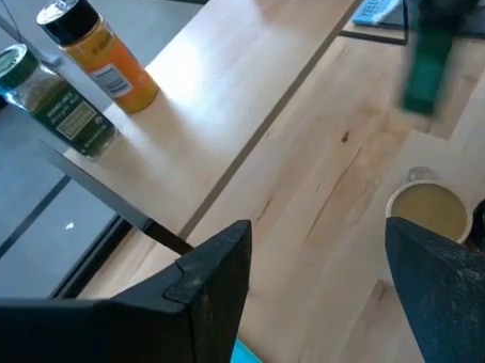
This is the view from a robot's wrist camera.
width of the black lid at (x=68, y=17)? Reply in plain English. Width-wise, the black lid at (x=68, y=17) comes in at 4.4 centimeters.
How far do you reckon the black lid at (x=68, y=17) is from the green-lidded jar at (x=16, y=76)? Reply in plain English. The black lid at (x=68, y=17) and the green-lidded jar at (x=16, y=76) sit about 6.5 centimeters from each other.
